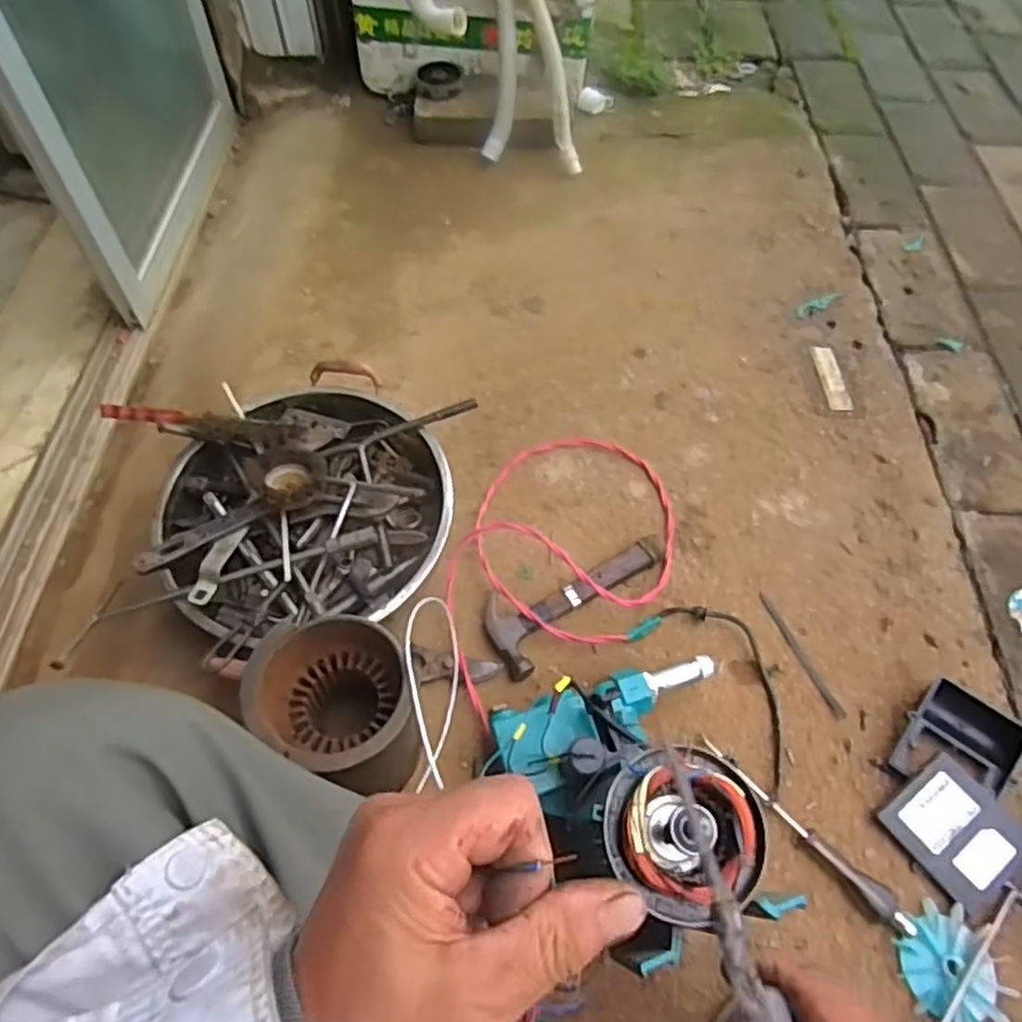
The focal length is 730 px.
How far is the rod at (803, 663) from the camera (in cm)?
84.8
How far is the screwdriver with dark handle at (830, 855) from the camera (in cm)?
73.1
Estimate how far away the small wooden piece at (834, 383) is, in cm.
109.3
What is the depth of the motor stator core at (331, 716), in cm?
69.2
